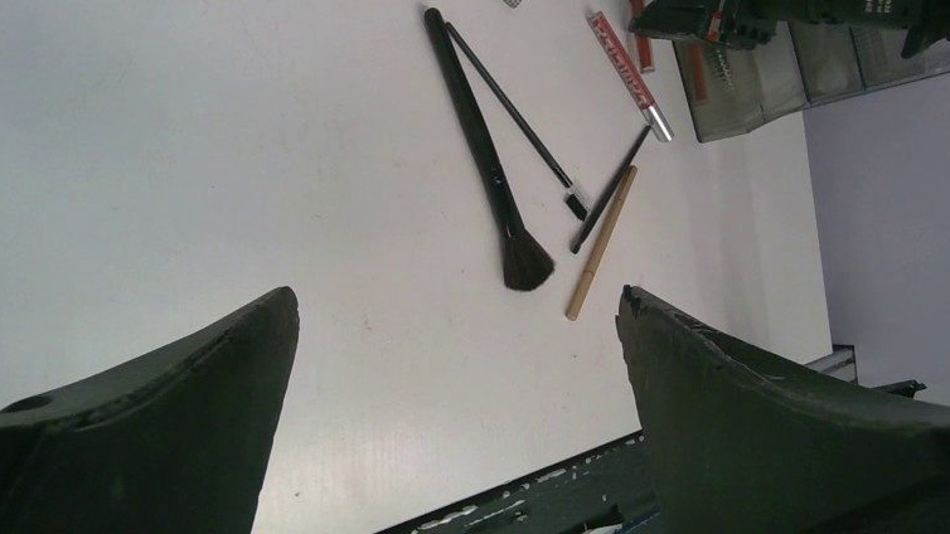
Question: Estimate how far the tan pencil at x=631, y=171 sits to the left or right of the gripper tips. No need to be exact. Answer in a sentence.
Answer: The lateral move that lines the hand up with the tan pencil is 15 cm right.

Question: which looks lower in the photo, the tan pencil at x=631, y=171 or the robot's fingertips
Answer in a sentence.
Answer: The robot's fingertips are lower in the photo.

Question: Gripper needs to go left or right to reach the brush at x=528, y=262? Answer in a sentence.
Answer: Compared with the jaws, the brush at x=528, y=262 is off to the right.

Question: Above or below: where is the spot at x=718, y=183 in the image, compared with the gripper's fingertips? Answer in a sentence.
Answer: In the image, the spot at x=718, y=183 is above the gripper's fingertips.

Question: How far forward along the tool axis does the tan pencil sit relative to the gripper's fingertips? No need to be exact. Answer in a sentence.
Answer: Only counting the approach direction, the tan pencil is forward of the fingertip plane by 25 cm.

